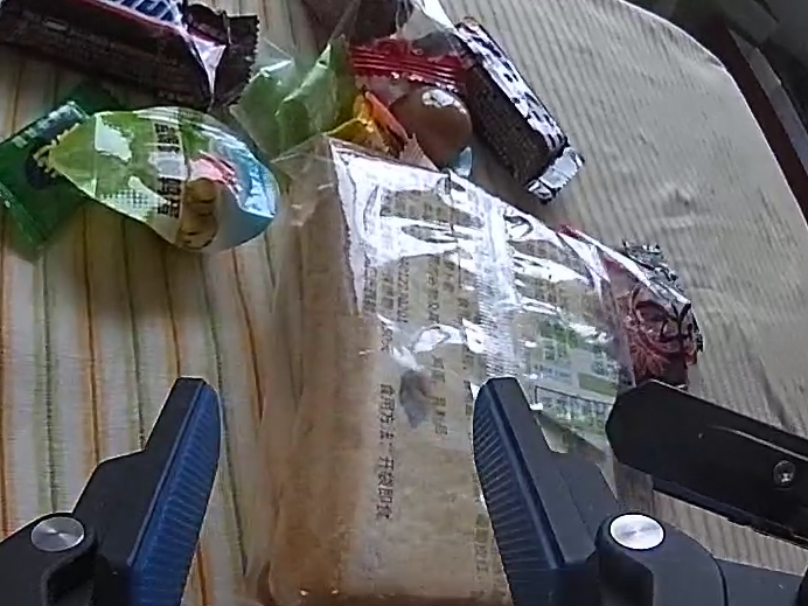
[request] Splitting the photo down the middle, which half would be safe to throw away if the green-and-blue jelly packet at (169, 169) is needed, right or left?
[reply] Right
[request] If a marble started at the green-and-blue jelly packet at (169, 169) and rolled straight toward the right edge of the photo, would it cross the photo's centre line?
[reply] Yes
